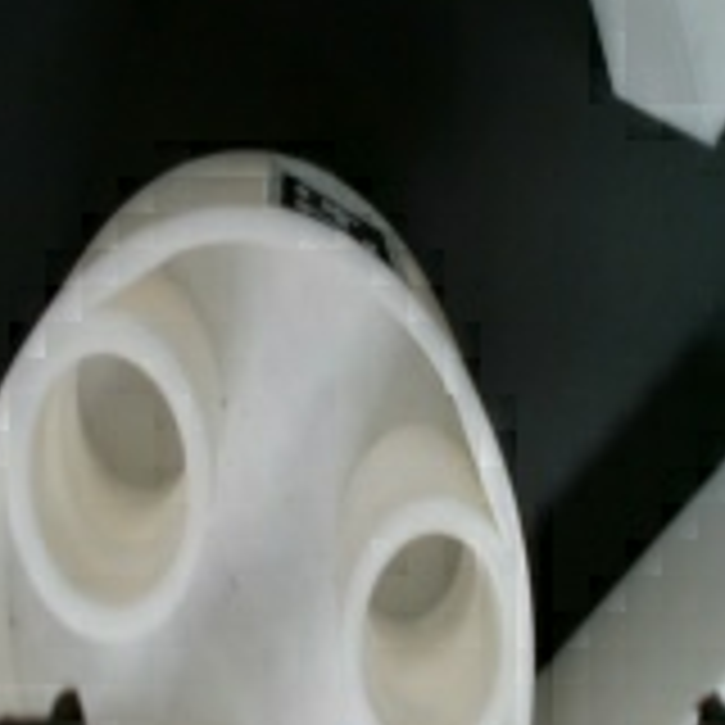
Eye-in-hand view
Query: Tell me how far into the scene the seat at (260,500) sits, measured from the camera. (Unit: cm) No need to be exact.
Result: 14 cm
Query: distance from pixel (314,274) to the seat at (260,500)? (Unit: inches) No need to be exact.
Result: 1 in
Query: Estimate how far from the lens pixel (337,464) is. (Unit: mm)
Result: 140 mm
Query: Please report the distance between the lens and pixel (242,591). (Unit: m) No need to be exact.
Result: 0.14 m
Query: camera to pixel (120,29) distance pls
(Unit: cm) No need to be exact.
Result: 13 cm
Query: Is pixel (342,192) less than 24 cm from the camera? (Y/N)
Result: Y
